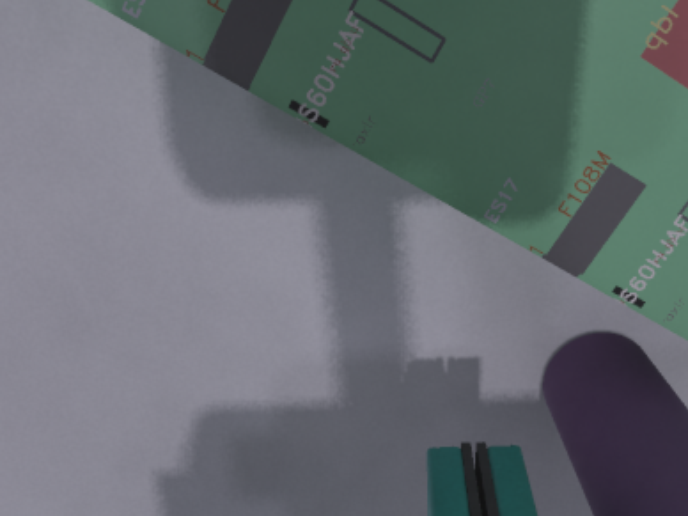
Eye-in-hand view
the spot at pixel (410, 174) distance from viewpoint: 10 centimeters.
the spot at pixel (316, 266) distance from lens: 13 centimeters.
lens-to-spot at pixel (16, 210) distance: 13 centimeters.
